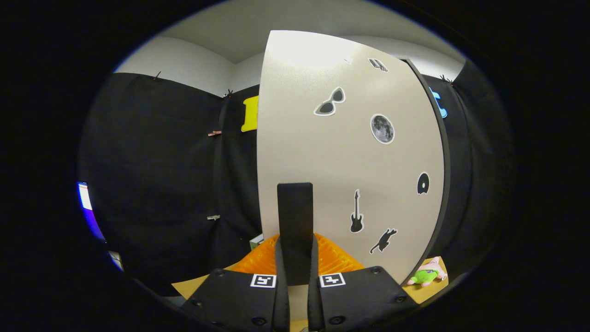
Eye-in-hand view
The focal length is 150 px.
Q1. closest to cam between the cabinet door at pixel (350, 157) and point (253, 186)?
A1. the cabinet door at pixel (350, 157)

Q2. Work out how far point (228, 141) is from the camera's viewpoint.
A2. about 1175 millimeters

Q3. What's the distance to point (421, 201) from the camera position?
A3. about 170 millimeters

